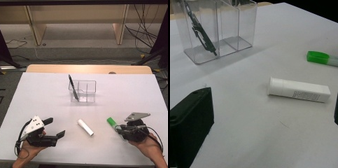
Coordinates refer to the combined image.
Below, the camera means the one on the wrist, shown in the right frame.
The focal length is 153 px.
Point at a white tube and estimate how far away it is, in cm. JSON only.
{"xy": [297, 90], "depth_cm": 21.3}
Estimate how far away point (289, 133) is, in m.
0.185
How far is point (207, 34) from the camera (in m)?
0.234
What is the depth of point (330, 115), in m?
0.213
